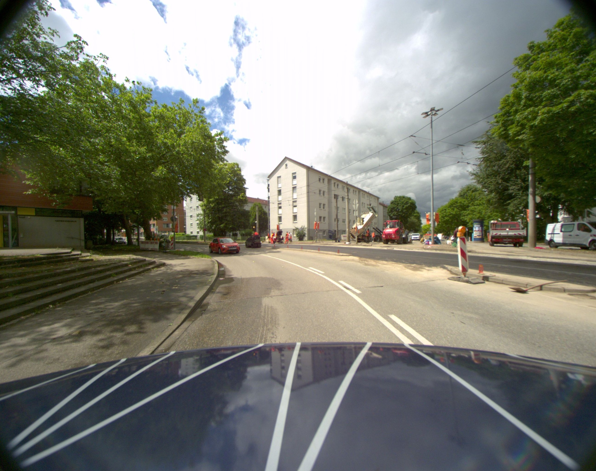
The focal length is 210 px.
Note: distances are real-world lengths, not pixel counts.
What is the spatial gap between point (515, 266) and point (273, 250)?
17.2 meters

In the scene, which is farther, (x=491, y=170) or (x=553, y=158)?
(x=491, y=170)

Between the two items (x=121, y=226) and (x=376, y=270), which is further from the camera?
(x=121, y=226)

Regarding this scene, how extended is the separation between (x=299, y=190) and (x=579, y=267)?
117 feet

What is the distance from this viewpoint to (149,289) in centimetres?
626

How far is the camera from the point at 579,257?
32.4ft

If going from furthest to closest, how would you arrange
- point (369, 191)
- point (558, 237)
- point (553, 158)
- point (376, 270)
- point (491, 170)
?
point (369, 191), point (491, 170), point (558, 237), point (553, 158), point (376, 270)

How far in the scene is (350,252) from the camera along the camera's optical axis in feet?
53.5

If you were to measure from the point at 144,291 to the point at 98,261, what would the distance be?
23.9 feet

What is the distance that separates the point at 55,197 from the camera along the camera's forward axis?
1803cm

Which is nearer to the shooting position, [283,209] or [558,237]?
[558,237]

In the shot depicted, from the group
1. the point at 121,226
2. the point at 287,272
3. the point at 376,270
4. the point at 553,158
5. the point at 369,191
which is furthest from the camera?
the point at 369,191

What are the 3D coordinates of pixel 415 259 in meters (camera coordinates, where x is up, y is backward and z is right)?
(-1.16, -11.13, 6.18)

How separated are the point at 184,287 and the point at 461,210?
6597 centimetres

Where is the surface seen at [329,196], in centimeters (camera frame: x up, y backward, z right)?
(937, -4745, 696)

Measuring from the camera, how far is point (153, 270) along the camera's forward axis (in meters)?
9.34

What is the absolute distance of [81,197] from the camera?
1928cm

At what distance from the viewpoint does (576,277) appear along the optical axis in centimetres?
630

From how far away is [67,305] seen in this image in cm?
476

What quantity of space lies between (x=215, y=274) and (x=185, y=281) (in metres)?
1.79

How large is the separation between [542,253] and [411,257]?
24.6ft

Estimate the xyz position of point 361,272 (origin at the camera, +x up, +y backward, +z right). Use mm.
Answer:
(-1400, -8500, 2515)

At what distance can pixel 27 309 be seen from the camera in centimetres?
428
